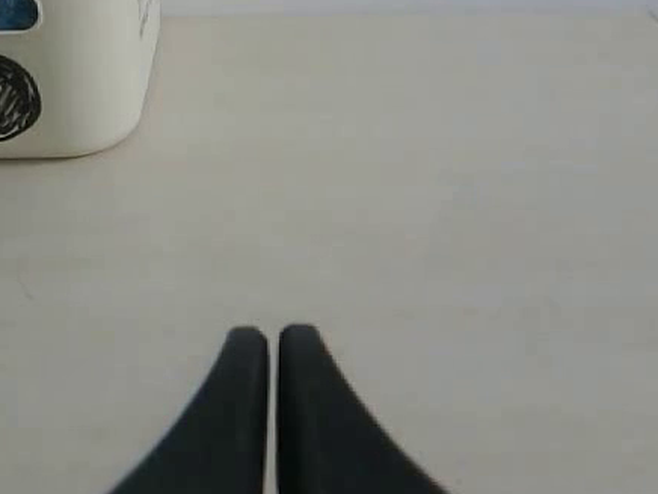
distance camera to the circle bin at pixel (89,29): 407 mm
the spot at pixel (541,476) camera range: 311 mm
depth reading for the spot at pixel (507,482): 309 mm
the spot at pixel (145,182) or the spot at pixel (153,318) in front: the spot at pixel (153,318)
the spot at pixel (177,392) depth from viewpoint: 331 mm
